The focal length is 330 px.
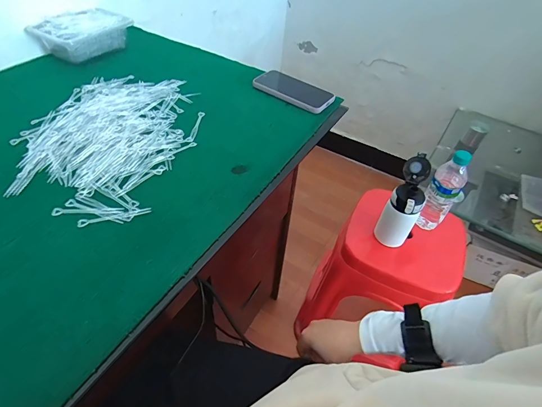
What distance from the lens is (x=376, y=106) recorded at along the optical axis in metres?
1.512

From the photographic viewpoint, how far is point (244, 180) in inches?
18.88

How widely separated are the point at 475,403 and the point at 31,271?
1.419 feet

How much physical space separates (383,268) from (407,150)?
94.8cm

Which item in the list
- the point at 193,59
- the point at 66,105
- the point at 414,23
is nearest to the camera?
the point at 66,105

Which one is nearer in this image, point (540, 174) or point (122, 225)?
point (122, 225)

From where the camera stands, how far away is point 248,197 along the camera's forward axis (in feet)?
1.516

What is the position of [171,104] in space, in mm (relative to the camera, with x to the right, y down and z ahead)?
(-180, -179, 603)

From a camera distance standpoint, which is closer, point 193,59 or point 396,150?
point 193,59

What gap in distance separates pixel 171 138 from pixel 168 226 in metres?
0.175

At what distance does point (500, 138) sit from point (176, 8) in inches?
46.50

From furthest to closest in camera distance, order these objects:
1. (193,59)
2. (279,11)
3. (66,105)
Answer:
(279,11) > (193,59) > (66,105)

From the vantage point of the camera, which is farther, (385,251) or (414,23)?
(414,23)

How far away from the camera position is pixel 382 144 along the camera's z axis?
159.0 cm

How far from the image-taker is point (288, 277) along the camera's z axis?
122.0 centimetres

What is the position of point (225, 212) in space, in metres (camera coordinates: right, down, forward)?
(-0.061, 0.012, 0.442)

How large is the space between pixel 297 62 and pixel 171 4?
0.694m

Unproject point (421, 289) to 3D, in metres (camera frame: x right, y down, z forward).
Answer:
(0.336, 0.191, 0.741)

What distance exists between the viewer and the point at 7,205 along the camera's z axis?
0.420 metres

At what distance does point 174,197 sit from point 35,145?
23.8 centimetres

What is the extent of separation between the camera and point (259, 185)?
479 mm

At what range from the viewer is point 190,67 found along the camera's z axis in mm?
740

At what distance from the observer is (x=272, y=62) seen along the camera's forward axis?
142.6cm
